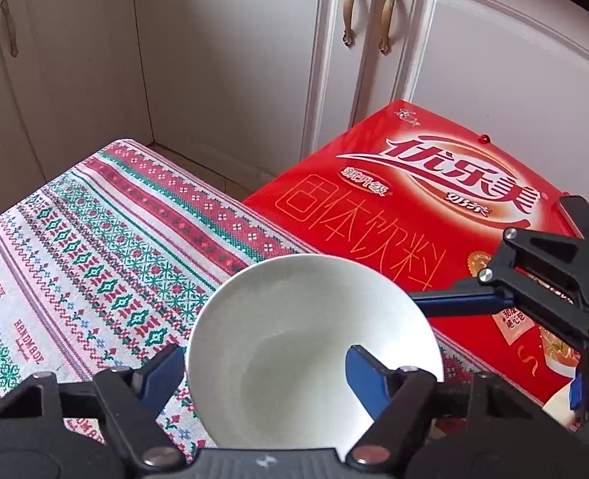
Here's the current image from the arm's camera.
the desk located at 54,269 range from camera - 21.2 cm
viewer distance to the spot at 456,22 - 42.9 cm
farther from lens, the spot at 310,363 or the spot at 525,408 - the spot at 310,363
